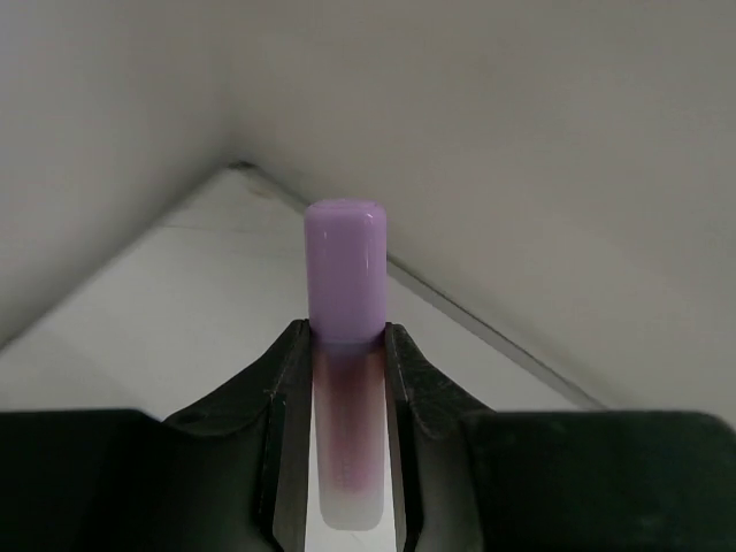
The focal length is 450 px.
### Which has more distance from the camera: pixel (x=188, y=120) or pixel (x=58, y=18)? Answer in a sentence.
Pixel (x=188, y=120) is further.

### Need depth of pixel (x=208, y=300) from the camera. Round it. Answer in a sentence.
It's 53 centimetres away.

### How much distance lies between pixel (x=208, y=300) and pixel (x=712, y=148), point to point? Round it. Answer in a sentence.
That's roughly 49 centimetres.

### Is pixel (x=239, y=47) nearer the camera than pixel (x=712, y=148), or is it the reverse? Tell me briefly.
Should be pixel (x=712, y=148).

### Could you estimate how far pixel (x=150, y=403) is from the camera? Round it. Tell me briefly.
About 46 centimetres.

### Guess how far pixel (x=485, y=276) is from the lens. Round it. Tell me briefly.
54 centimetres, roughly.

